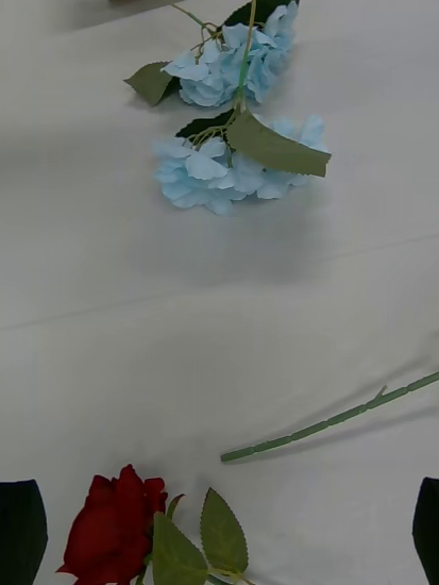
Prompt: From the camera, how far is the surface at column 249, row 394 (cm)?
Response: approx. 36.5 cm

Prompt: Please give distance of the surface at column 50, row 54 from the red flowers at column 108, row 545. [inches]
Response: approx. 24.4 in

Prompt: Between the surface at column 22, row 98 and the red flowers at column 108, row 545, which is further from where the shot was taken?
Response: the surface at column 22, row 98

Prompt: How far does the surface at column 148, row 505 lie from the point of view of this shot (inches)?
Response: approx. 11.9 in

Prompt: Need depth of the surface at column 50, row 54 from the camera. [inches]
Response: approx. 23.2 in

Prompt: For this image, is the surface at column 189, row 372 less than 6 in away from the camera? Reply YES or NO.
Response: NO

